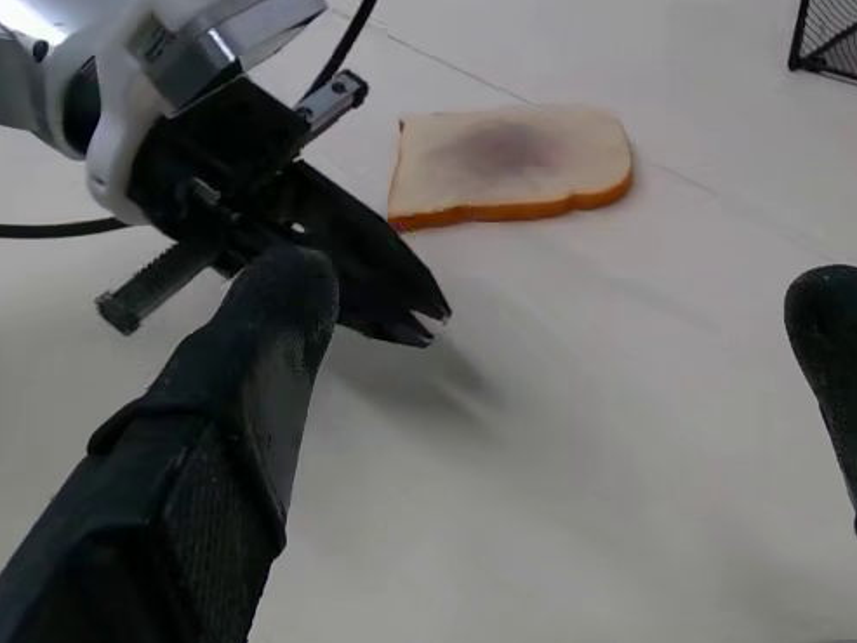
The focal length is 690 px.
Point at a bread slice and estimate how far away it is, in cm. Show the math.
Pixel: (520, 162)
Opposite edges: (394, 174), (630, 153)
Size in the image = √((630 − 394)² + (174 − 153)²) = 237 px
Physical size ≈ 13.9 cm
Depth = focal length × physical size ÷ size in the image = 690 × 13.9 ÷ 237 = 40.5 cm
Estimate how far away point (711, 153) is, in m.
0.40
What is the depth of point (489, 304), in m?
0.32
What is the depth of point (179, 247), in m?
0.24
